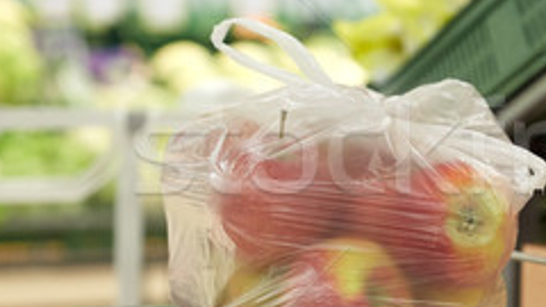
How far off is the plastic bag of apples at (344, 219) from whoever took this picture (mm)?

1015 millimeters.

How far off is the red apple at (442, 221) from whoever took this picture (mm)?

1020 millimeters.

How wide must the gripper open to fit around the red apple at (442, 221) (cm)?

8.4 centimeters.

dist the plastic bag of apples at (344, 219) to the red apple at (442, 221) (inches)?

2.0 inches.

